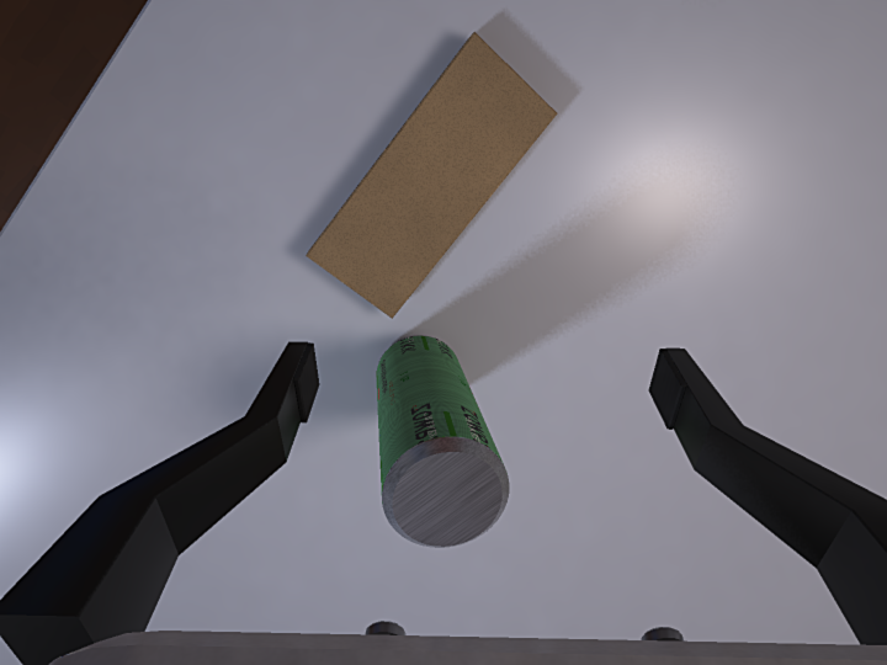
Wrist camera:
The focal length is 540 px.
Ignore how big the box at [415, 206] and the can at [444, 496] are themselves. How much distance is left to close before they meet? 1.8 centimeters
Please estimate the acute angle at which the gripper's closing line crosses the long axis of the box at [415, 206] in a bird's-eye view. 51 deg
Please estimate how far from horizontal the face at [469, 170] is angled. 0 deg
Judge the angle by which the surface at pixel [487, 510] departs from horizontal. 0 deg
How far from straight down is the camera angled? 20 deg
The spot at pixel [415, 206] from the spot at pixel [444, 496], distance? 15.6 centimeters
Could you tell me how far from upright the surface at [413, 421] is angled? 0 deg
